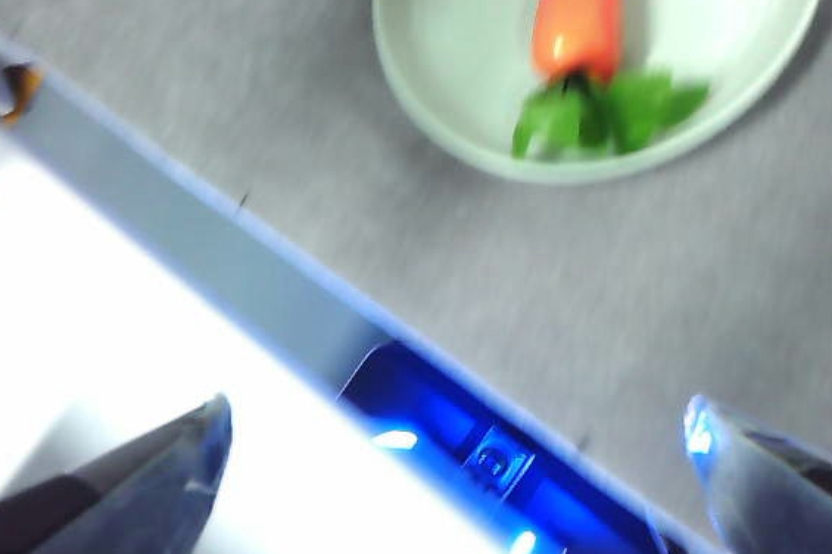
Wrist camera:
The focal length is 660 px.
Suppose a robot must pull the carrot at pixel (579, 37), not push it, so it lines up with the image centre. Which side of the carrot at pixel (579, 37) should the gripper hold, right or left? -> left
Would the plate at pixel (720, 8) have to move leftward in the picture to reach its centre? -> yes
